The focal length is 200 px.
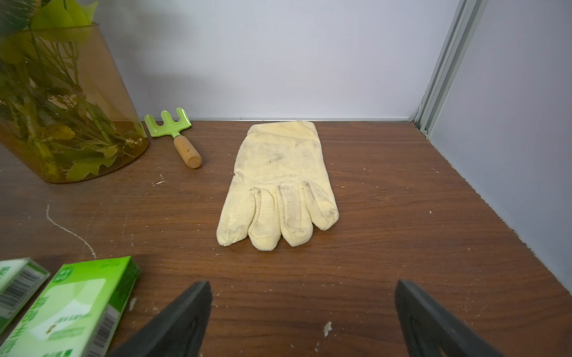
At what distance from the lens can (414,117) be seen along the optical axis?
0.474 m

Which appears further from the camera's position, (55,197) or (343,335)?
(55,197)

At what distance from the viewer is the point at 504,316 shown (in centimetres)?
16.8

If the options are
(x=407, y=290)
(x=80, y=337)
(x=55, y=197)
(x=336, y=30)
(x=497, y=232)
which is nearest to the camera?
(x=407, y=290)

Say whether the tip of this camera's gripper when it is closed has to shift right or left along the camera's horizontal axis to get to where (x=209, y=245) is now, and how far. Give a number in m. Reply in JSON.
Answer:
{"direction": "left", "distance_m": 0.098}

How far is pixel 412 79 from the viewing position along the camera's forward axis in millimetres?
429

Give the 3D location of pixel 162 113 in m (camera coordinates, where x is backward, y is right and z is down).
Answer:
(-0.393, -0.258, -0.121)

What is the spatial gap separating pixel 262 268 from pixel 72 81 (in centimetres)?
32.4

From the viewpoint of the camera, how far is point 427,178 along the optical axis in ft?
1.011

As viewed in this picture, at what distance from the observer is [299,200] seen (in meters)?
0.251

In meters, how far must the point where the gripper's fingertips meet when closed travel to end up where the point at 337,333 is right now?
0.095

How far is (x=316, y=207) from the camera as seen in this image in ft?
0.785

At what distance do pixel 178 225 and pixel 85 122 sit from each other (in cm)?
19.6

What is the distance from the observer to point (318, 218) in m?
0.228

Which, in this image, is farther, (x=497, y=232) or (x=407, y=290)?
(x=497, y=232)

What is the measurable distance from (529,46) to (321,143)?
310mm

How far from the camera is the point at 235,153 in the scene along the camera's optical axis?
35.7 cm

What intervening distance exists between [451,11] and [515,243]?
1.268 feet

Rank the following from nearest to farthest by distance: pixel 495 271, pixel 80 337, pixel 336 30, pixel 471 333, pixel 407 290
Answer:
pixel 471 333 → pixel 407 290 → pixel 80 337 → pixel 495 271 → pixel 336 30

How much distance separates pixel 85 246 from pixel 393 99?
1.856ft

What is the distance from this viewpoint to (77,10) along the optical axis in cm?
24.8

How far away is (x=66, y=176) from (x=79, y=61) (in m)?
0.148

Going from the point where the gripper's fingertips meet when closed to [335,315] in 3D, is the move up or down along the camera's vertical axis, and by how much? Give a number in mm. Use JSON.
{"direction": "down", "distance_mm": 56}

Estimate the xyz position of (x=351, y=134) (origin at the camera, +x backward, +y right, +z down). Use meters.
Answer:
(-0.413, 0.120, -0.087)

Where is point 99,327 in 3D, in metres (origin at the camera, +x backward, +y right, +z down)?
(-0.145, -0.141, 0.100)

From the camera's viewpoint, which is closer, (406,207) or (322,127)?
(406,207)

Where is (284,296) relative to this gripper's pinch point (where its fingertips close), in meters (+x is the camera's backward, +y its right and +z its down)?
(-0.086, -0.013, 0.048)
